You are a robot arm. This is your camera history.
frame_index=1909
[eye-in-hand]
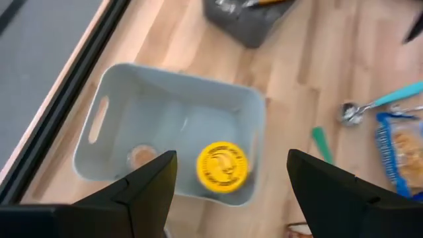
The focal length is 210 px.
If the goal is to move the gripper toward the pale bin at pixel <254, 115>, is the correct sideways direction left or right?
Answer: right
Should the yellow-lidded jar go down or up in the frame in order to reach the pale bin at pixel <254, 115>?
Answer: up
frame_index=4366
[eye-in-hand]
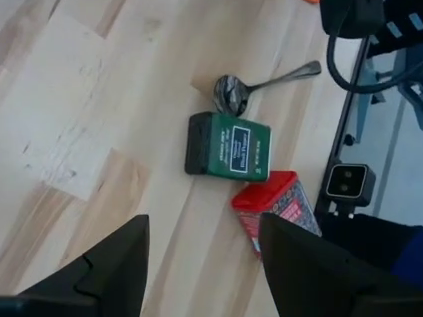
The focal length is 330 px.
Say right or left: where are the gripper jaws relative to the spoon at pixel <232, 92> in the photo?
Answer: left
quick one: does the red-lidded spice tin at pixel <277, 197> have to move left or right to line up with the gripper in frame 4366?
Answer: left
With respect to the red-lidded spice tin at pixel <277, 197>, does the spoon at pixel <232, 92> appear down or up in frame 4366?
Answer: up
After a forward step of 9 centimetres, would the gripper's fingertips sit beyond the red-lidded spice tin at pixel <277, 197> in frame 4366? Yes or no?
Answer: no
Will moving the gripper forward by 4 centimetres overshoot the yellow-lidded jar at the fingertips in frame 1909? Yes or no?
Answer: no
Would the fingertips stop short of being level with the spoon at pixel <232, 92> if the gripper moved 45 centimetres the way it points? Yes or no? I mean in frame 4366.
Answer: no
